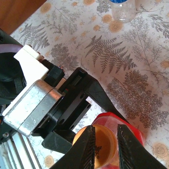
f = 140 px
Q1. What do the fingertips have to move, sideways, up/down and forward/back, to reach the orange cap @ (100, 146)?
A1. Left: 0.4 cm, down: 0.7 cm, back: 0.7 cm

